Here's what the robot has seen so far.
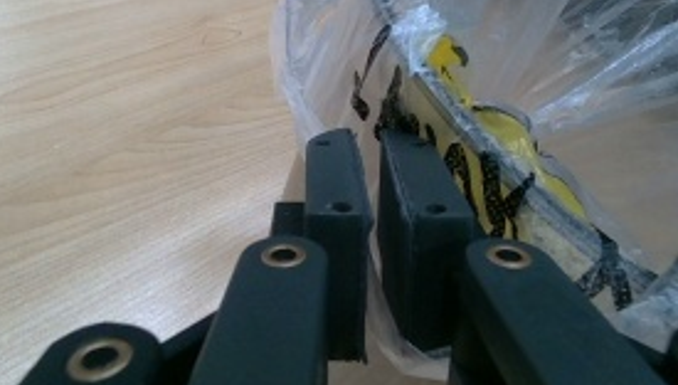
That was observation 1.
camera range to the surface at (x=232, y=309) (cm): 7
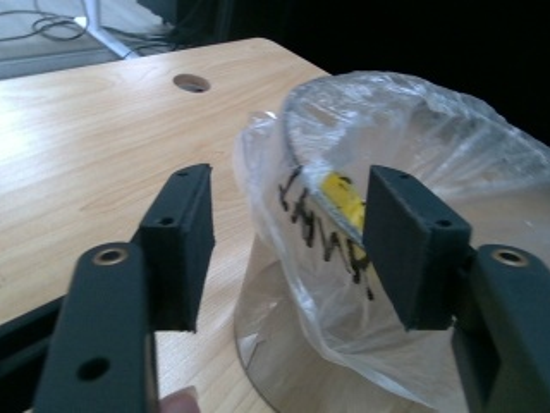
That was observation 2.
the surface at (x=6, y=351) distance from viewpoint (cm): 7
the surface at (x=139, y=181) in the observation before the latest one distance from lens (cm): 25
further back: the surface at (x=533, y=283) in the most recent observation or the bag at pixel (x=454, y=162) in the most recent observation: bag at pixel (x=454, y=162) in the most recent observation
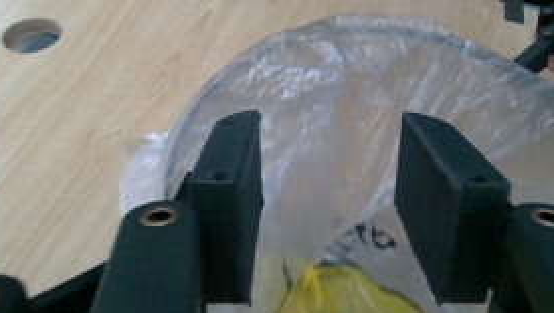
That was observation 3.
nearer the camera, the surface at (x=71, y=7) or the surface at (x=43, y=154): surface at (x=43, y=154)
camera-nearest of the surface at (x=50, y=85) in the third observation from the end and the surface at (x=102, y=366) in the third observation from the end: surface at (x=102, y=366) in the third observation from the end
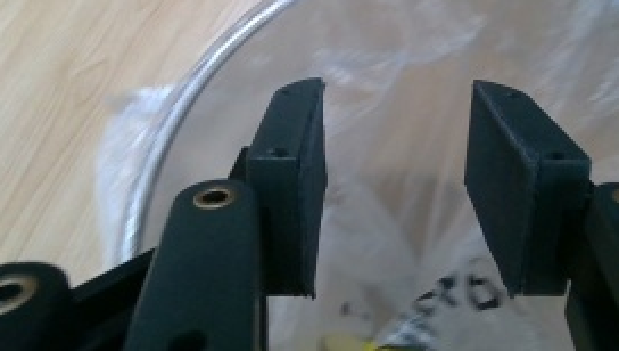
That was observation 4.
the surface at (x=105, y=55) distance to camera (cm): 30
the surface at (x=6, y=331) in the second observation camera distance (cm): 7
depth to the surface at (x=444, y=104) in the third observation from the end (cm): 21
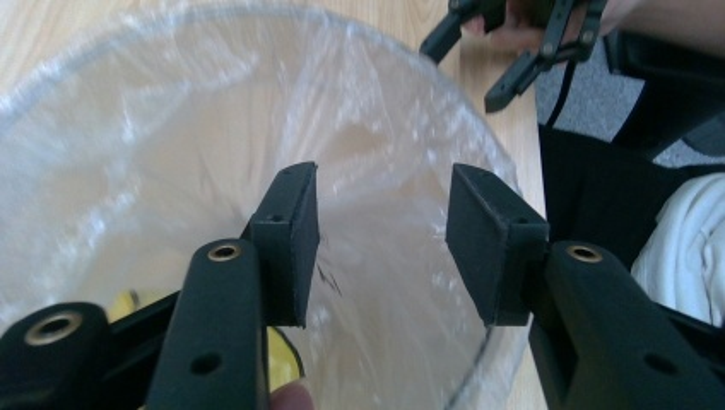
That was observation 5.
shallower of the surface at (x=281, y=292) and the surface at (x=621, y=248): surface at (x=281, y=292)
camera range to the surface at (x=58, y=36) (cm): 33
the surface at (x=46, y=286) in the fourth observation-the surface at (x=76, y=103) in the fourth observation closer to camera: surface at (x=46, y=286) in the fourth observation
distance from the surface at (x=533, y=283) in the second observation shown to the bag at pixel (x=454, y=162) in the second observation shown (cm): 15
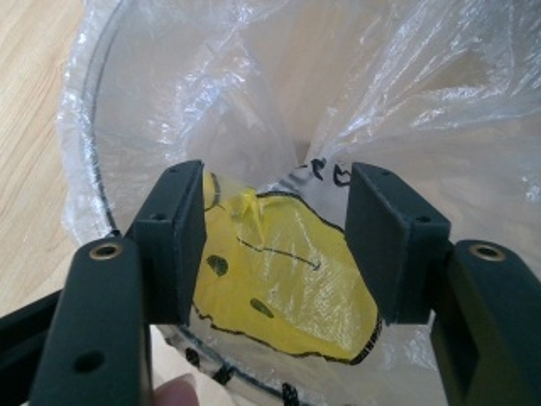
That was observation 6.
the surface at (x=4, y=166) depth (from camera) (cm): 25
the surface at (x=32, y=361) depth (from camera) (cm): 6
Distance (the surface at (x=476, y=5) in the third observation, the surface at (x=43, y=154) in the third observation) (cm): 46
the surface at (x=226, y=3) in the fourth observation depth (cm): 31
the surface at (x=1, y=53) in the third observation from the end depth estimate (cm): 30
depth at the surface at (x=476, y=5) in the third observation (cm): 48
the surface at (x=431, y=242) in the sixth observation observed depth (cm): 8
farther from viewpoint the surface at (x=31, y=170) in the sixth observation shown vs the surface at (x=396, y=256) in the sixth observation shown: surface at (x=31, y=170) in the sixth observation shown
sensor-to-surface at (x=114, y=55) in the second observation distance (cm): 172
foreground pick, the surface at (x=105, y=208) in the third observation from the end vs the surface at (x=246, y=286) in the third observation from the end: surface at (x=246, y=286) in the third observation from the end
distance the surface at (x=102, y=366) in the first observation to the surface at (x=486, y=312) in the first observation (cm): 5
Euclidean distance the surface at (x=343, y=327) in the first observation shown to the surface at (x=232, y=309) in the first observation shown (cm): 3
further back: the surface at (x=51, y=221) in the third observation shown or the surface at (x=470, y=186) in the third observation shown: surface at (x=51, y=221) in the third observation shown
